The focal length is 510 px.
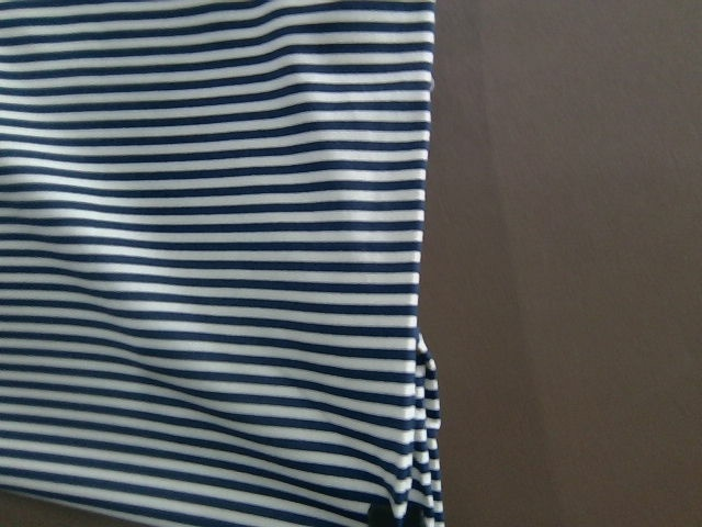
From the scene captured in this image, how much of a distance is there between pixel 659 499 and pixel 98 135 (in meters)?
0.25

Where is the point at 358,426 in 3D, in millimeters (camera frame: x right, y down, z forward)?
(2, 54, 166)

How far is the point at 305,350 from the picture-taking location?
17.6 centimetres

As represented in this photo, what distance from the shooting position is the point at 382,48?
18.7cm

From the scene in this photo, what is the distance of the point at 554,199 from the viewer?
0.590 feet

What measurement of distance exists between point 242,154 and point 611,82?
0.14 m

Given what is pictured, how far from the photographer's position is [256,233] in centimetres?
18.7

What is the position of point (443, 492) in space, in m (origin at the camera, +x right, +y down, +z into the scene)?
(0.034, 0.085, 0.187)

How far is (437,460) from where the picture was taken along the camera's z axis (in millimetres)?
172

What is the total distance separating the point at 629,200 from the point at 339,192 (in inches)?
4.00

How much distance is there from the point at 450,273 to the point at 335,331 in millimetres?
47

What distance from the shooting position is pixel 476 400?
0.18 metres

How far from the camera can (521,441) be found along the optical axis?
7.25 inches

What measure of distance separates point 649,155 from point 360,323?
0.12 m

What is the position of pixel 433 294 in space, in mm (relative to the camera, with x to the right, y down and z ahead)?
(30, 12, 186)

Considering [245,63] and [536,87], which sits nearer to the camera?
[536,87]

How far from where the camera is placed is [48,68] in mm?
213

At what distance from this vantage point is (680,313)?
177 millimetres

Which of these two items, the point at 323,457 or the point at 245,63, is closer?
the point at 323,457

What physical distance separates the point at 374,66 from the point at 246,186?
65 millimetres
